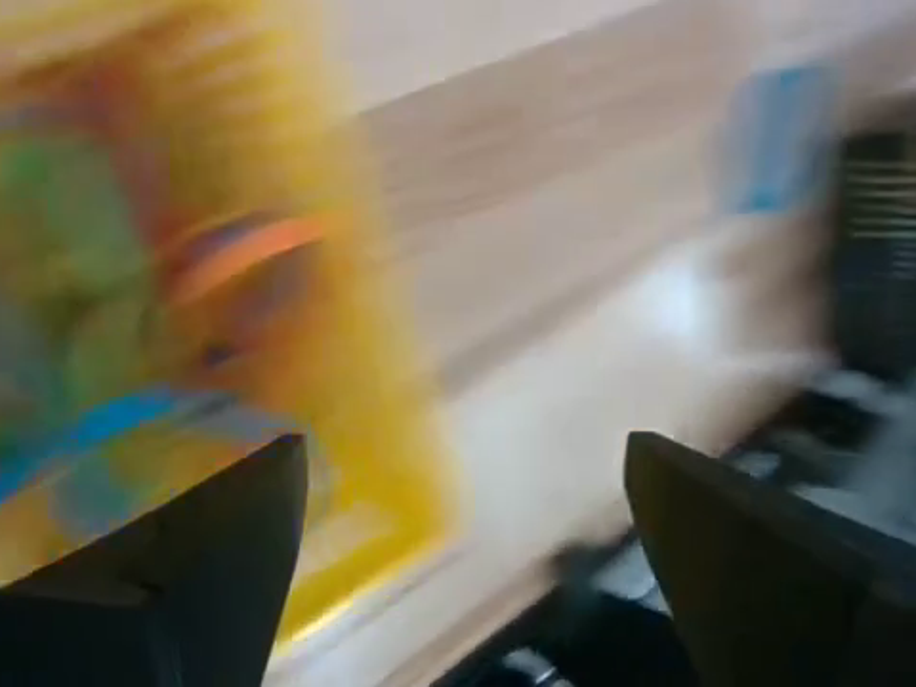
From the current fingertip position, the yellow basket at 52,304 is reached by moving 9.7 cm left, 1.6 cm up and 4.4 cm forward.
